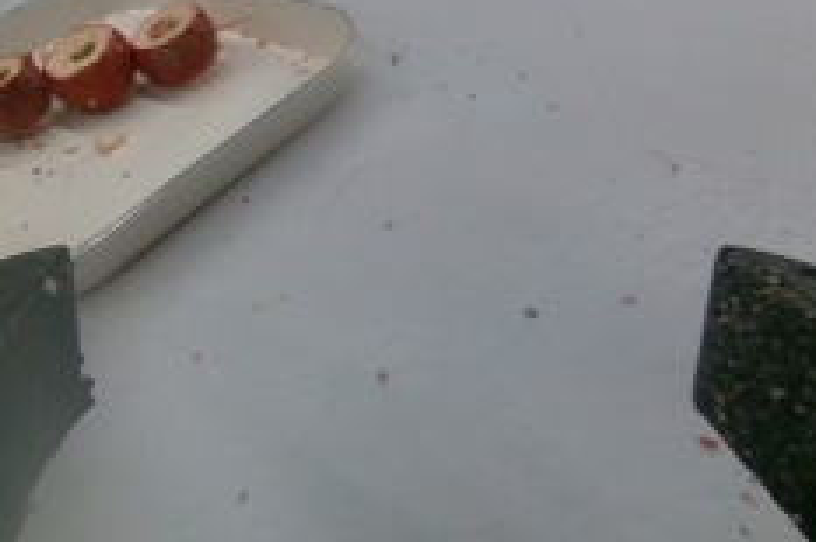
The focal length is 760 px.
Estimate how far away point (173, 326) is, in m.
0.18
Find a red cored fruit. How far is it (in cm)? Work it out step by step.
Position in the image: (89, 64)
Edges: (47, 69), (131, 69)
Size in the image = 131 - 47 = 84 px
Physical size ≈ 2.8 cm
Depth = focal length * physical size / size in the image = 760 * 2.8 / 84 = 25.3 cm
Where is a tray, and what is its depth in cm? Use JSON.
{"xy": [92, 187], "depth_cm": 23.0}
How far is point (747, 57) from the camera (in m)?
0.23
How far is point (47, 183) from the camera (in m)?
0.23
